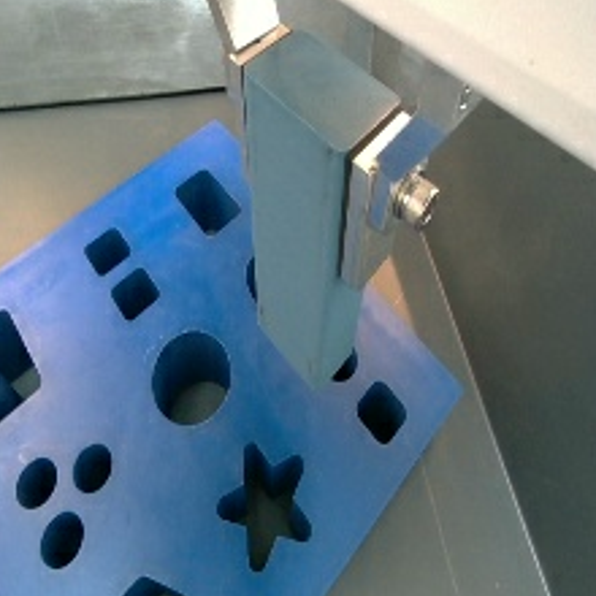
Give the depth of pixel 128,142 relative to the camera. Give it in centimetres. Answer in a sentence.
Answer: Along the camera's viewing axis, pixel 128,142 is 37.9 centimetres out.
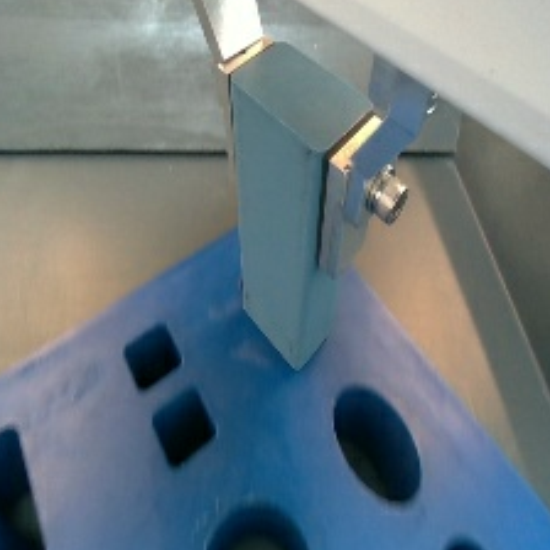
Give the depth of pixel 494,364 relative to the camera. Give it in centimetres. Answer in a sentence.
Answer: Along the camera's viewing axis, pixel 494,364 is 25.3 centimetres out.
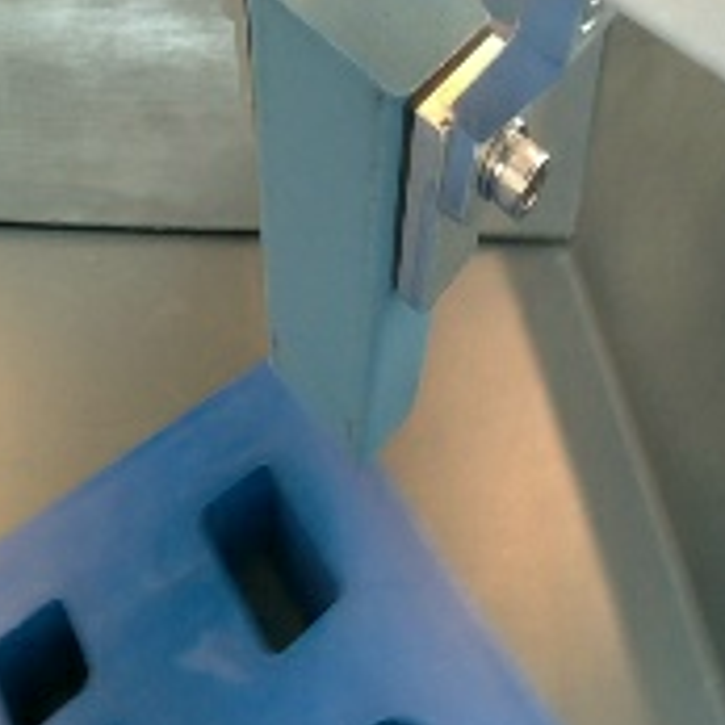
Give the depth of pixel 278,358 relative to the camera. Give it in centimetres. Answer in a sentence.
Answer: Along the camera's viewing axis, pixel 278,358 is 18.8 centimetres out.
